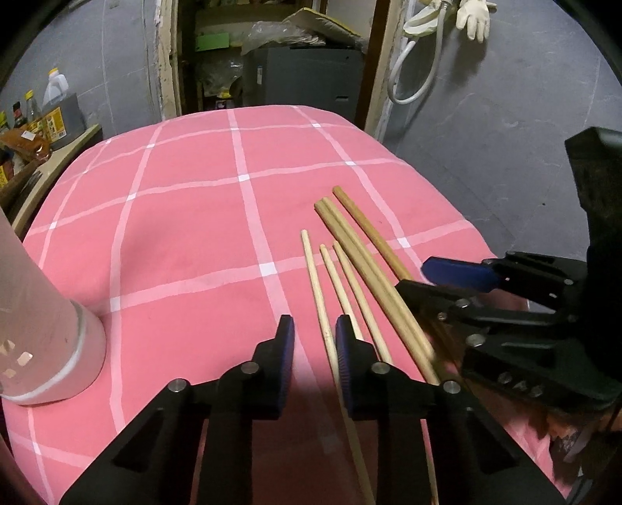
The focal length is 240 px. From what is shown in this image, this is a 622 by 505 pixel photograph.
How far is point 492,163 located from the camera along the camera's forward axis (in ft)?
1.632

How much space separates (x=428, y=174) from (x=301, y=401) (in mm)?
878

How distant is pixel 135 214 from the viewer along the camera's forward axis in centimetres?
15.2

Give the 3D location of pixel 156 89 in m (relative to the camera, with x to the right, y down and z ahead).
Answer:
(-0.432, -0.479, 0.421)

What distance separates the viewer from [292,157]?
225mm

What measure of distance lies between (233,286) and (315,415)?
0.275 ft

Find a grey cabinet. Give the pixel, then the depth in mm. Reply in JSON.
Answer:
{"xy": [303, 81], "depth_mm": 854}

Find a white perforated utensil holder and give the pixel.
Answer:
[46, 330]

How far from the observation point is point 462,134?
0.560m

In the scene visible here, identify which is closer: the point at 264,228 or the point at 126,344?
the point at 126,344

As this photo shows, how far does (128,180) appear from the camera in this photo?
176 millimetres

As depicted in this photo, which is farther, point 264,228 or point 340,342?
point 264,228

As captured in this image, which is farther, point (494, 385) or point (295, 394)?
point (295, 394)

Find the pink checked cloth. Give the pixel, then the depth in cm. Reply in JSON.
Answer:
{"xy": [175, 232], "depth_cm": 15.0}

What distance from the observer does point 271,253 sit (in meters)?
0.151

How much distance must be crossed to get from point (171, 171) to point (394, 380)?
240 mm

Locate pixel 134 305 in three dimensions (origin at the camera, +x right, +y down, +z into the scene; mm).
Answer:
(-109, 26, 115)

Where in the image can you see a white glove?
[472,15]

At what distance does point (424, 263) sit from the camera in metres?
0.161

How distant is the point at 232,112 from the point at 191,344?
32.8 cm

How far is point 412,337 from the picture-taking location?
0.119 metres
